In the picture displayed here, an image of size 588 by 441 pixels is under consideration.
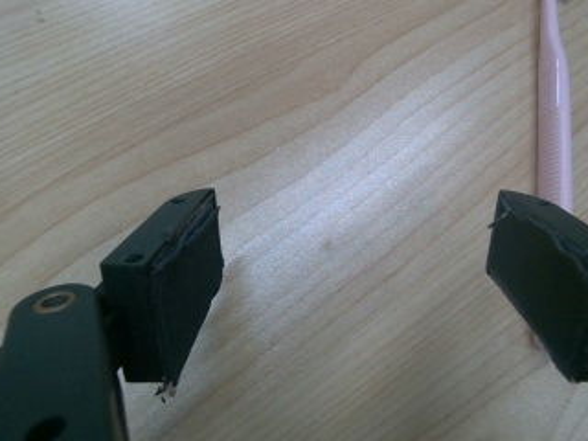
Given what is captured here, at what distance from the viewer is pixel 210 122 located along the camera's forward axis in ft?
0.48

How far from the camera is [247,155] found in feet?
0.46

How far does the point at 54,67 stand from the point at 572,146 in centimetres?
19.7

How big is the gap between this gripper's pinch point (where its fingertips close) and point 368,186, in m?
0.03

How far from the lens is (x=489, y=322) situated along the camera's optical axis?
122 millimetres

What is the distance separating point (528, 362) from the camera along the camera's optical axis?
4.64 inches

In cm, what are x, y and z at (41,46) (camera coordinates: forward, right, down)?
(15.6, -9.3, -6.4)

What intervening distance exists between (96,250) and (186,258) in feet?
0.20

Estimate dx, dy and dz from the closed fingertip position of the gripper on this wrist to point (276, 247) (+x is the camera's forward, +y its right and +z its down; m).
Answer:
(0.024, -0.020, 0.013)

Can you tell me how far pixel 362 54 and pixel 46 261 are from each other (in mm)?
133

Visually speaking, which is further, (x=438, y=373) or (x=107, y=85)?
(x=107, y=85)

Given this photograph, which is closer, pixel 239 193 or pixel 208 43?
pixel 239 193

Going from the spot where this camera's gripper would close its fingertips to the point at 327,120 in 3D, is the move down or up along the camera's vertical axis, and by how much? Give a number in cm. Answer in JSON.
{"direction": "up", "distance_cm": 3.2}

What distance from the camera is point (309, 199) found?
0.14 metres

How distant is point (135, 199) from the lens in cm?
13.5

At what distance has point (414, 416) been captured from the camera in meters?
0.11

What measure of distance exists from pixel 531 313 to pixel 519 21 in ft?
0.48

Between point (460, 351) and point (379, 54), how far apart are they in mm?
116

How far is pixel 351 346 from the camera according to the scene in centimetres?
12.0

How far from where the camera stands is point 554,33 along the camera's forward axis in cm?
16.2

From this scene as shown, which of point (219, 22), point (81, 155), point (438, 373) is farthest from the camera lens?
point (219, 22)

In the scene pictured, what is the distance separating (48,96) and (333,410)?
0.468 ft

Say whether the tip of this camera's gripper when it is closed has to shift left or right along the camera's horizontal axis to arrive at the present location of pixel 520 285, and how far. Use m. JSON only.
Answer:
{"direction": "right", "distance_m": 0.037}

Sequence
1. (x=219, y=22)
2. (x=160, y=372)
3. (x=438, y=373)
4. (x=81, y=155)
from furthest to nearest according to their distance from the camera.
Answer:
(x=219, y=22)
(x=81, y=155)
(x=438, y=373)
(x=160, y=372)

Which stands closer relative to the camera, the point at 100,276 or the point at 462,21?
the point at 100,276

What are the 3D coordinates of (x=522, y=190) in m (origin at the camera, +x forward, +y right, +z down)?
(0.139, 0.084, -0.011)

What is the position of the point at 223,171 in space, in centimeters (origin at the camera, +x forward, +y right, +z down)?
(13.9, -2.4, -1.7)
